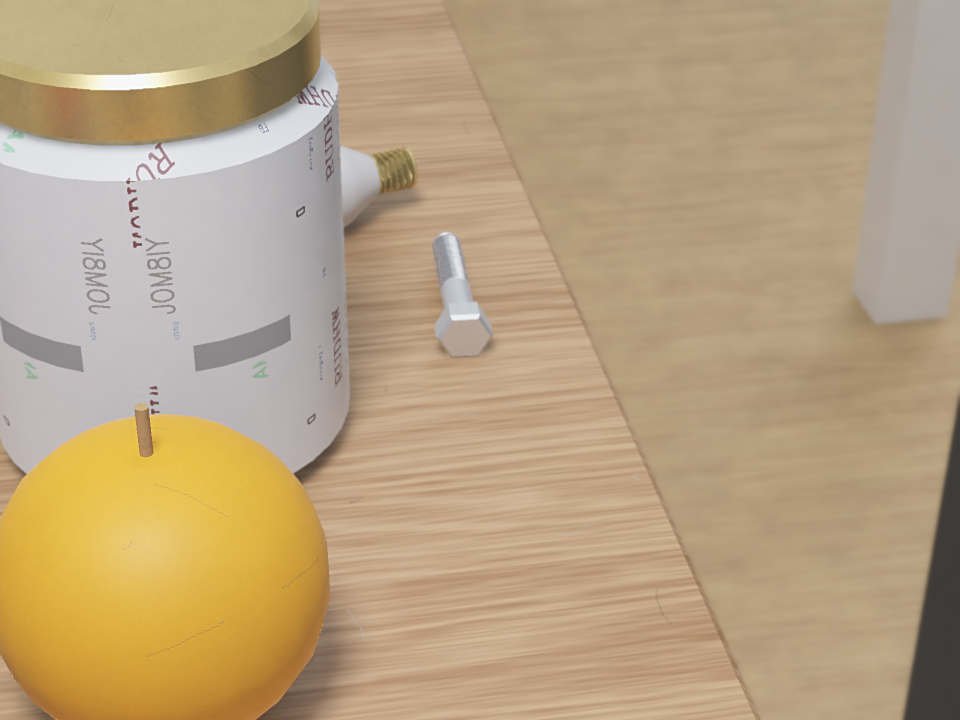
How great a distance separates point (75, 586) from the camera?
12.85 inches

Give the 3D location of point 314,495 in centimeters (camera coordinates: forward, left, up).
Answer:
(42.7, 3.7, -3.1)

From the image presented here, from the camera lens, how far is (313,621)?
347 millimetres

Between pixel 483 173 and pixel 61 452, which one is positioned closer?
pixel 61 452

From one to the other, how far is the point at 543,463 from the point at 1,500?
123 mm

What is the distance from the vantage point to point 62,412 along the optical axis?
1.325 feet

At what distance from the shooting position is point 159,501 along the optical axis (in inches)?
13.04

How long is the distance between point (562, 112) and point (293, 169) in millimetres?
2311

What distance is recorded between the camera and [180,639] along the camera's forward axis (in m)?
0.326

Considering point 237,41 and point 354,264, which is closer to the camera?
point 237,41

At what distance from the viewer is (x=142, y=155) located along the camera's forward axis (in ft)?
1.216

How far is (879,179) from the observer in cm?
213.8

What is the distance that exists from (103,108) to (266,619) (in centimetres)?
10.5

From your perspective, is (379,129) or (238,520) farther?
(379,129)

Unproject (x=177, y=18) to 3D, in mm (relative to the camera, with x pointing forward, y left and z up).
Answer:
(386, 62, 70)

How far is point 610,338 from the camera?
7.124 feet

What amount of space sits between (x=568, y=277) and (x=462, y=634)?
6.260 feet
